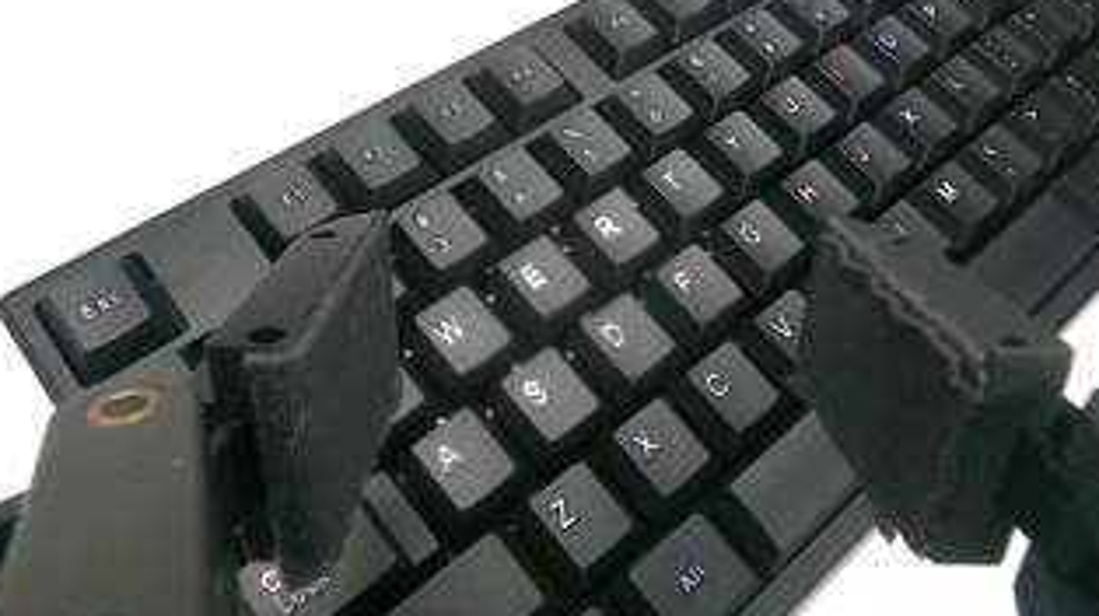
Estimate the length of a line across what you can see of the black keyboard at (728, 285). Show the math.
Physical span ≈ 13.2 cm
Opposite edges: (581, 0), (860, 538)
Apparent span = sqrt((860 - 581)^2 + (538 - 0)^2) = 606 px
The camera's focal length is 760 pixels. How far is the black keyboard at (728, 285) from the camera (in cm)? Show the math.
Distance from the camera = focal length * physical span / apparent span = 760 * 13.2 / 606 = 16.6 cm
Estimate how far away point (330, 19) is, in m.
0.19
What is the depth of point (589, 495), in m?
0.13
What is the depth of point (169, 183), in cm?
16.5
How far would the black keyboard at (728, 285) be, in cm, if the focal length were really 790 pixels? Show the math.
Distance from the camera = focal length * physical span / apparent span = 790 * 13.2 / 606 = 17.2 cm
